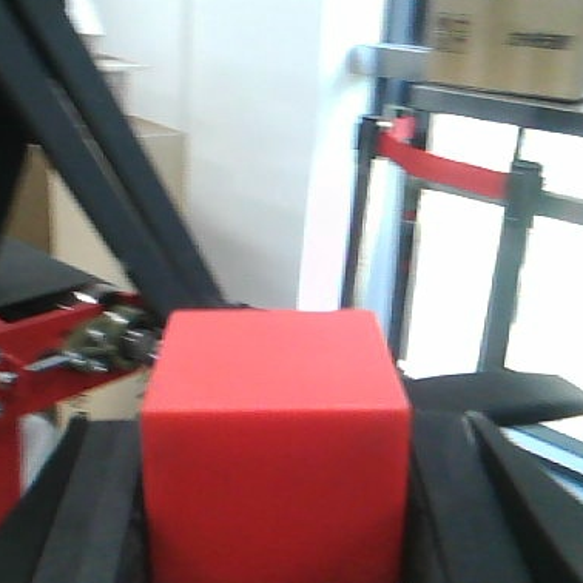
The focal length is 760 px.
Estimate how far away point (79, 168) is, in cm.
68.4
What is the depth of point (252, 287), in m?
1.993
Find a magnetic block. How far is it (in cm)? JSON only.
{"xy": [273, 463], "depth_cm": 9.1}
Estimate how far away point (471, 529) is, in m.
0.095
